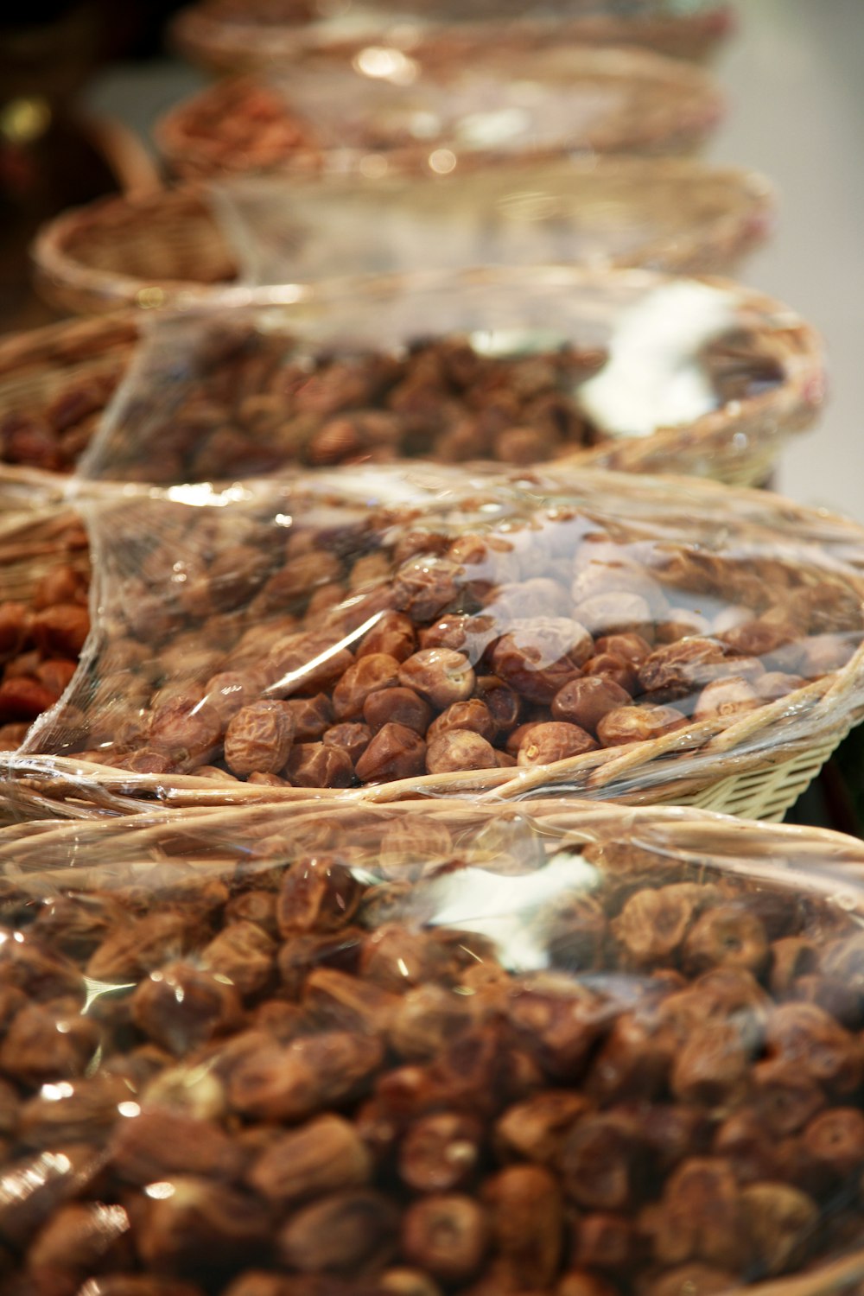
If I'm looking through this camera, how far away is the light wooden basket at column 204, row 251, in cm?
125.8 centimetres.
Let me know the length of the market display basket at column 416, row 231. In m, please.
0.466 metres.
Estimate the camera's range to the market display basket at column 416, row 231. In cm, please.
117.5 centimetres.
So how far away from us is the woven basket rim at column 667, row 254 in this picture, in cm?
108.0 centimetres.
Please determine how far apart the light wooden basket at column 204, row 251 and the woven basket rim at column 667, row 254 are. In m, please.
0.343 metres.
